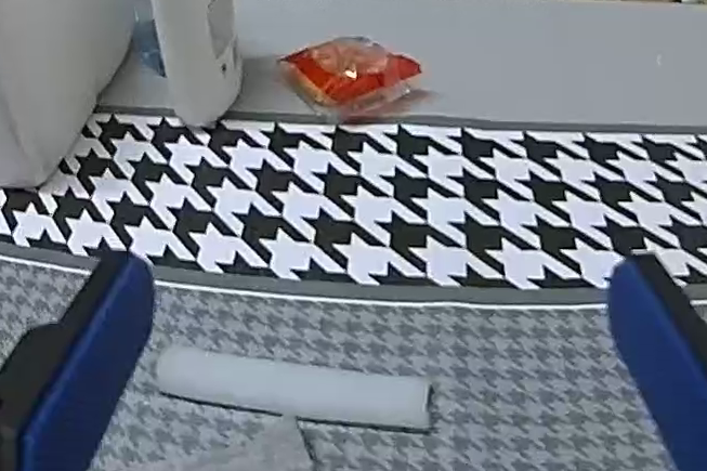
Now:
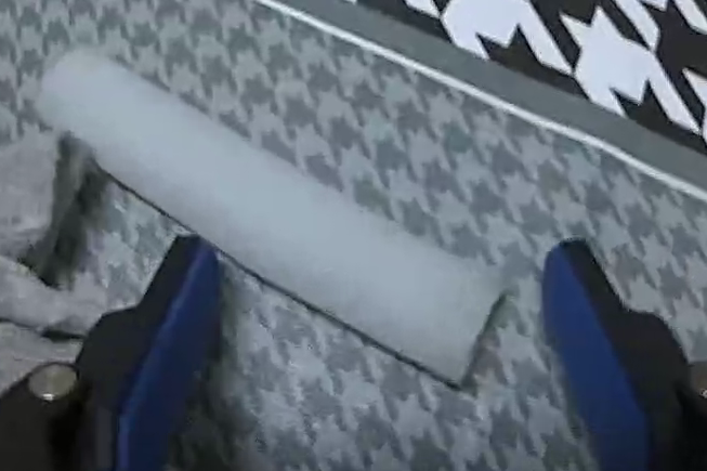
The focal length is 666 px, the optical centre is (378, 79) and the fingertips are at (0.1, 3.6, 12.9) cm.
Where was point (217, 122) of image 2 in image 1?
[258, 360]
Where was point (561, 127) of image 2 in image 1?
[429, 303]
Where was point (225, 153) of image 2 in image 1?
[277, 373]
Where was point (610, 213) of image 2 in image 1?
[469, 334]
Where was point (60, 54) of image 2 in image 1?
[154, 356]
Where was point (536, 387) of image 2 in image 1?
[466, 419]
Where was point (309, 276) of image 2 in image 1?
[338, 409]
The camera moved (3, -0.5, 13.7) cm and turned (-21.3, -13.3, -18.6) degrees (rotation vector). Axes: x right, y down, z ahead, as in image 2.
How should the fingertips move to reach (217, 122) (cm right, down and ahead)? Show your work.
Match in image 1: (258, 360)
Lens distortion: too large to triangulate
Depth by eye ≈ 13.6 cm
Right of the camera = (x − centre x) × depth / focal length = (217 − 378) × 13.6 / 666 = -3.3 cm
Down from the camera = (y − centre y) × depth / focal length = (122 − 79) × 13.6 / 666 = 0.9 cm
From the fingertips = (right, down, depth) − fingertips = (-3.3, 0.9, 13.6) − (0.1, 3.6, 12.9) = (-3.4, -2.7, 0.7) cm
Between the fingers? no
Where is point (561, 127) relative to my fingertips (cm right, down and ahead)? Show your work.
Match in image 1: (429, 303)
Lens distortion: too large to triangulate
Depth by eye ≈ 14.8 cm
Right of the camera = (x − centre x) × depth / focal length = (561 − 378) × 14.8 / 666 = 4.1 cm
Down from the camera = (y − centre y) × depth / focal length = (127 − 79) × 14.8 / 666 = 1.1 cm
From the fingertips = (right, down, depth) − fingertips = (4.1, 1.1, 14.8) − (0.1, 3.6, 12.9) = (4.0, -2.5, 1.9) cm
Between the fingers? no
